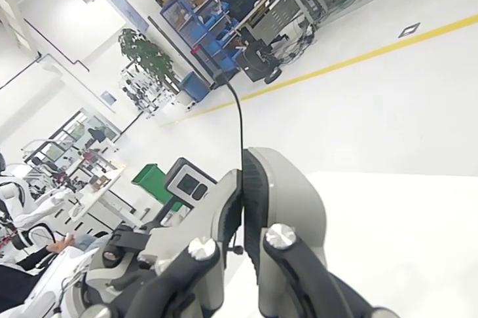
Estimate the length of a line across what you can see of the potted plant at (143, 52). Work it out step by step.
Actual size ~ 115.9 cm
Endpoints: (120, 34), (172, 76)
Apparent size = sqrt((172 - 120)**2 + (76 - 34)**2) = 67 px
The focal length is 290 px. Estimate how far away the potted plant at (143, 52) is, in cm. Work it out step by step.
Distance = focal length * actual size / apparent size = 290 * 115.9 / 67 = 501.7 cm
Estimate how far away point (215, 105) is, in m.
4.586
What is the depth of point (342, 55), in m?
2.729
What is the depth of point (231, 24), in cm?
441.0
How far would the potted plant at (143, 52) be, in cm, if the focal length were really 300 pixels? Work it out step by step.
Distance = focal length * actual size / apparent size = 300 * 115.9 / 67 = 519.0 cm
